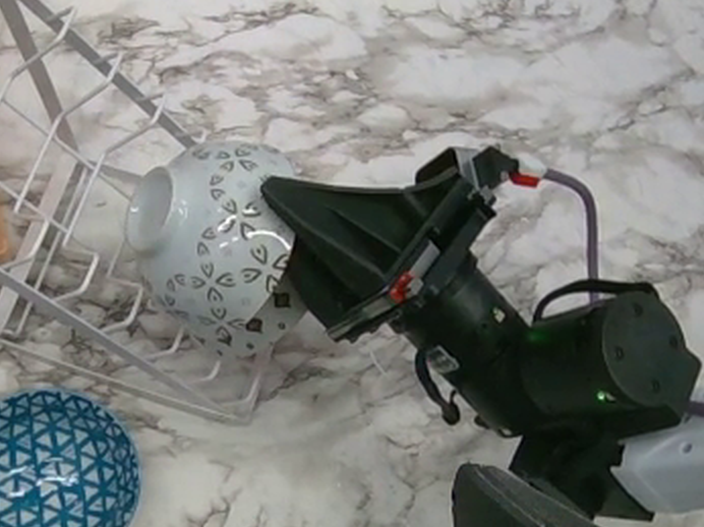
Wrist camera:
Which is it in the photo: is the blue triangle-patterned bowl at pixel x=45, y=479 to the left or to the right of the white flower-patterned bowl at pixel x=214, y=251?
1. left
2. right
1
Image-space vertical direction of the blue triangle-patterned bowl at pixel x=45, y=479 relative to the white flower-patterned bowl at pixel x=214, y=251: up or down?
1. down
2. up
1
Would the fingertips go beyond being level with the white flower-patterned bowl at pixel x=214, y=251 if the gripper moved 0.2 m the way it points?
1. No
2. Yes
1
